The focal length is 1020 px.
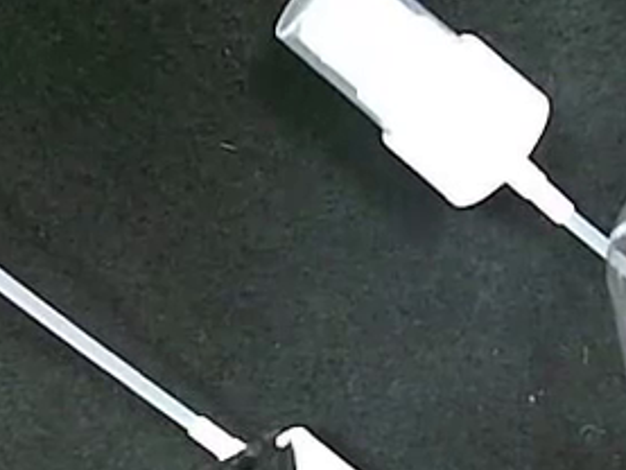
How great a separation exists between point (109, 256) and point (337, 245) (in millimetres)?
42

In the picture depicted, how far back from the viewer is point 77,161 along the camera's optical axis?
0.618 feet

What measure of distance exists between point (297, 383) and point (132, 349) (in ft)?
0.106

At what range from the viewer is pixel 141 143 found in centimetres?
18.7

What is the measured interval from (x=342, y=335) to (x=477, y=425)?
0.110 ft

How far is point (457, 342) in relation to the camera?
0.196m

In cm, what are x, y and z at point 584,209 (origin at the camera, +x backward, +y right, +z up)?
(-18.8, 5.0, 0.5)

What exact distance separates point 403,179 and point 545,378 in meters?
0.049

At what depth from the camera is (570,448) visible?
0.660 feet

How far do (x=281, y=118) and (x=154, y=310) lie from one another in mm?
44

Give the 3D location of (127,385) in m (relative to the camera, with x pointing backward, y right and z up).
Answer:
(-0.200, -0.036, -0.029)

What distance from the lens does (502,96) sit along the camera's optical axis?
0.535 feet

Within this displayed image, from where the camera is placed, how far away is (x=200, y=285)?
194mm

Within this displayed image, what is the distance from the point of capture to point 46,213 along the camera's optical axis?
0.191 meters

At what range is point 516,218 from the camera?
0.189 meters

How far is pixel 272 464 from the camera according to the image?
125 millimetres

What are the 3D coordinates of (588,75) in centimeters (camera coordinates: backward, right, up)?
(-18.2, 4.9, 2.8)

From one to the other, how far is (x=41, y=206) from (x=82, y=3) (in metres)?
0.037
